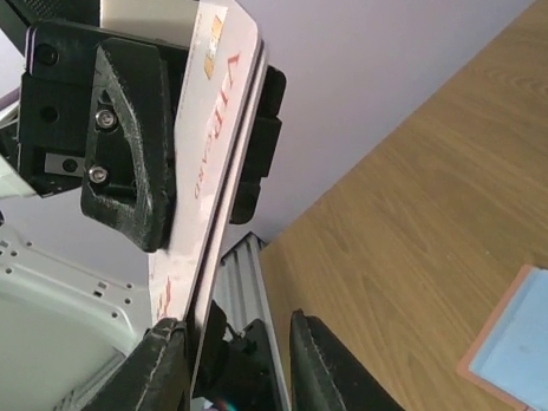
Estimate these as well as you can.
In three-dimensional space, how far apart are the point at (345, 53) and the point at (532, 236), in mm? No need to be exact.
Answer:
383 millimetres
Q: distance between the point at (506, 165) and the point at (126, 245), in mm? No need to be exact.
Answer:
564 millimetres
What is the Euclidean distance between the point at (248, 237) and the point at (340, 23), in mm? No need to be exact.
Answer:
375 millimetres
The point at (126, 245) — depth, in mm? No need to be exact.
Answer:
759 millimetres
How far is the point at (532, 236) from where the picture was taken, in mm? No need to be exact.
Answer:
408 millimetres
